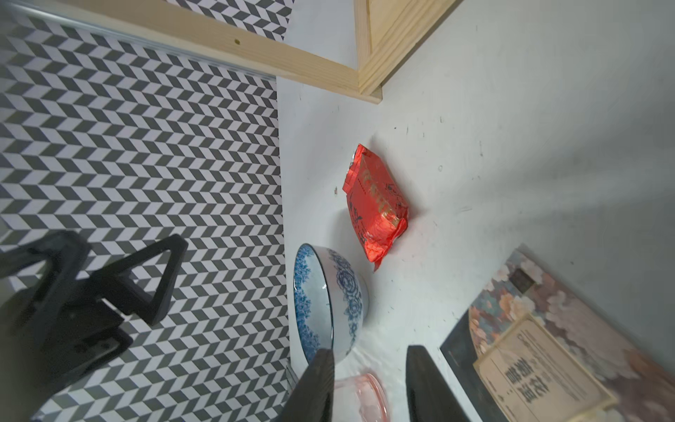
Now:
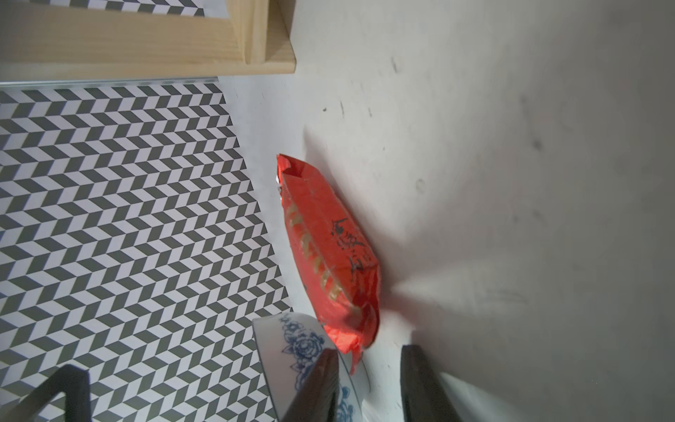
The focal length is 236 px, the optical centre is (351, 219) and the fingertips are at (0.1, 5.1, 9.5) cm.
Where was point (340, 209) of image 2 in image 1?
[391, 180]
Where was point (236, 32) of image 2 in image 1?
[360, 77]
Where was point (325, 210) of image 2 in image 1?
[383, 178]
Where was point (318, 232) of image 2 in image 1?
[379, 186]
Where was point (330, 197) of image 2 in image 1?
[386, 173]
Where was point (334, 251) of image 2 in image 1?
[388, 195]
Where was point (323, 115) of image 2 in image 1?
[393, 131]
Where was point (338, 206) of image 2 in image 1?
[389, 178]
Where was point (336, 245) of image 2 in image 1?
[388, 193]
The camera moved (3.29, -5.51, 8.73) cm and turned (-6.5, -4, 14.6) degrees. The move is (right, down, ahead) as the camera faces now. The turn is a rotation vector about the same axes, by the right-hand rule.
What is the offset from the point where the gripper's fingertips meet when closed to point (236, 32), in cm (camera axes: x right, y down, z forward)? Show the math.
Match in image 1: (360, 77)
Lens distortion: small
With the camera's turn undone = (360, 77) rotated by (6.5, 4, -14.6) degrees = (335, 38)
Shift in x = 335 - 236 = 99 px
Pixels from centre = 335 - 351 = -16 px
Depth = (focal length * move right - pixels from centre * move ahead) / shift = (236 * 3.29 - (-16) * 8.73) / 99 = (776.44 - (-139.68)) / 99 = 916.12 / 99 = 9.3 cm
Right of the camera: about -4.6 cm
Down from the camera: about -6.9 cm
Offset = (right, down, depth) - fingertips = (-4.6, -6.9, 9.3) - (0.1, 5.1, 9.5) = (-4.7, -12.0, -0.2) cm
Would closing now pinch that exact spot? no
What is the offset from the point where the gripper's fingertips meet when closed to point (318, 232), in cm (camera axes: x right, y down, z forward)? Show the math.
Match in image 1: (379, 186)
Lens distortion: small
With the camera's turn undone = (379, 186) rotated by (6.5, 4, -14.6) degrees = (384, 150)
Shift in y = 150 - 232 = -82 px
Pixels from centre = 150 - 219 = -69 px
Depth = (focal length * move down - pixels from centre * move ahead) / shift = (236 * (-5.51) - (-69) * 8.73) / (-82) = (-1300.36 - (-602.37)) / (-82) = -697.99 / (-82) = 8.5 cm
Right of the camera = (x - centre x) * depth / focal length = (318 - 351) * 8.5 / 236 = -1.2 cm
Down from the camera = (y - centre y) * depth / focal length = (232 - 219) * 8.5 / 236 = 0.5 cm
Offset = (right, down, depth) - fingertips = (-1.2, 0.5, 8.5) - (0.1, 5.1, 9.5) = (-1.3, -4.6, -1.0) cm
Would closing now pinch that exact spot? no
